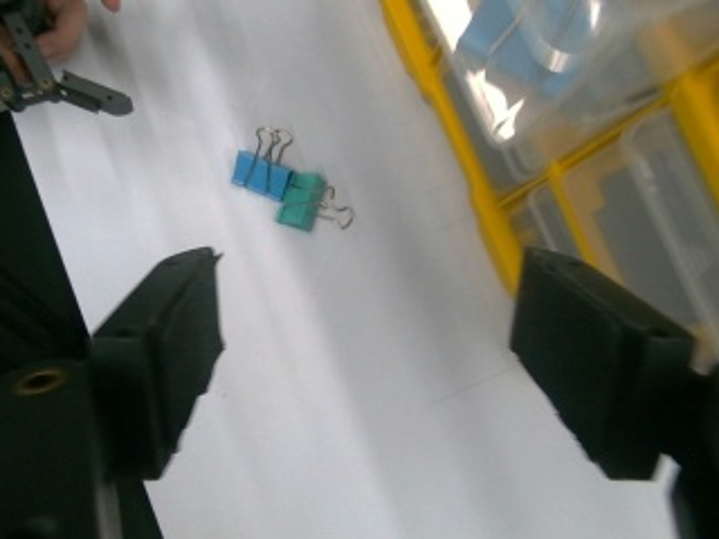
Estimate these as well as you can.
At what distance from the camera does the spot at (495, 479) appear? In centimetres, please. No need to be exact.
Somewhere near 38 centimetres.

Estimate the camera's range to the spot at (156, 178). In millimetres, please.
The camera is 373 millimetres from the spot at (156, 178).

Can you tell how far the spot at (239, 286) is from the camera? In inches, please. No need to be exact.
I'd say 15 inches.

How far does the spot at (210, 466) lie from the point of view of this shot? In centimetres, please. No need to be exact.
35 centimetres from the camera.

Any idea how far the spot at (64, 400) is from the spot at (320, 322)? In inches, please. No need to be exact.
Just about 12 inches.

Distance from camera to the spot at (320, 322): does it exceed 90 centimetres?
nope

